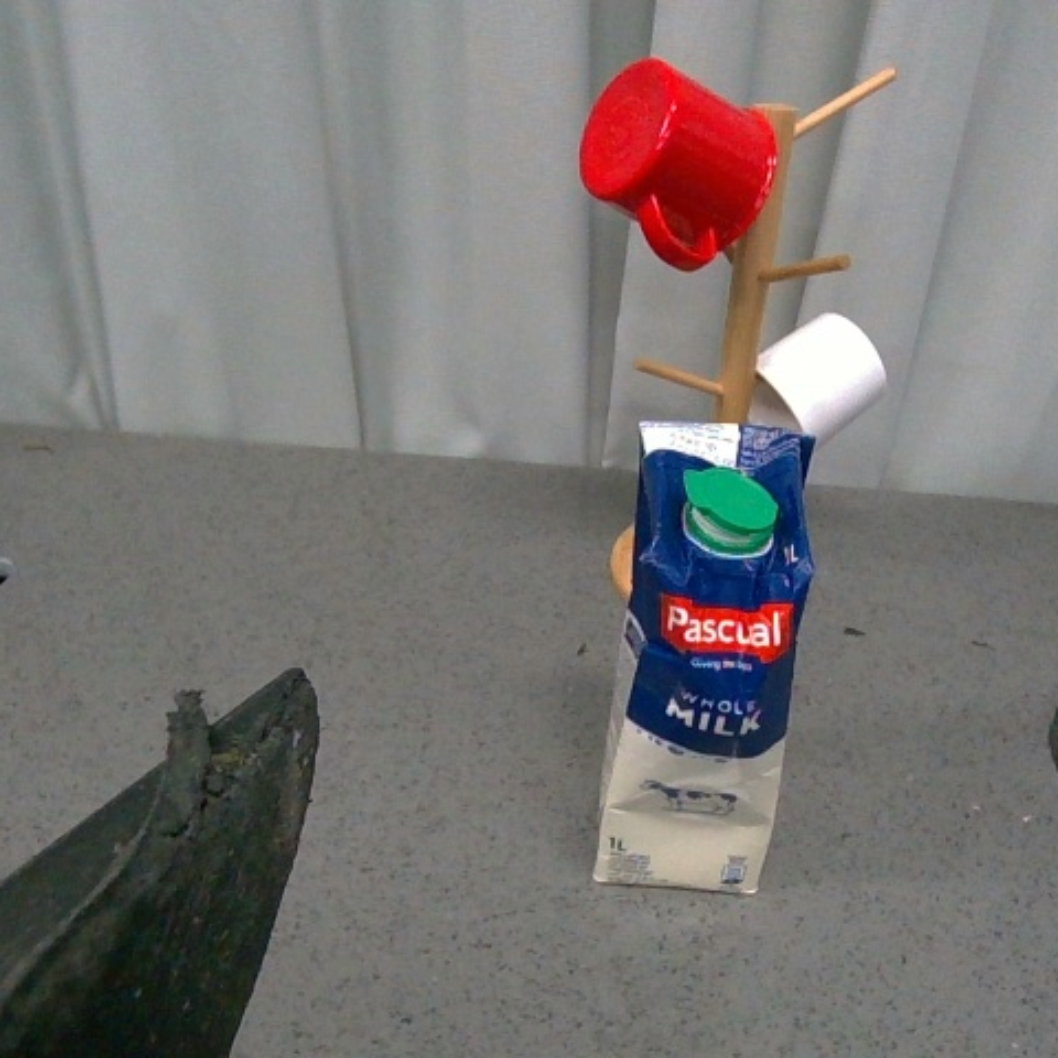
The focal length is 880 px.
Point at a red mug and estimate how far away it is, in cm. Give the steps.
Location: (682, 159)
Opposite edges: (590, 121), (757, 210)
Span in pixels = √((757 − 590)² + (210 − 121)²) = 189 px
Physical span ≈ 9.2 cm
Depth = focal length × physical span / span in pixels = 880 × 9.2 / 189 = 42.8 cm
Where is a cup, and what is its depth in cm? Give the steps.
Location: (821, 375)
Opposite edges: (782, 341), (843, 427)
Span in pixels = √((843 − 782)² + (427 − 341)²) = 105 px
Physical span ≈ 6.3 cm
Depth = focal length × physical span / span in pixels = 880 × 6.3 / 105 = 52.8 cm
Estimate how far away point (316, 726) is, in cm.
10.1
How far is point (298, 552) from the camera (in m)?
0.59
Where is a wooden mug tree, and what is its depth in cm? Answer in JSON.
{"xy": [752, 254], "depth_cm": 46.6}
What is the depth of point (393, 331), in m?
0.67
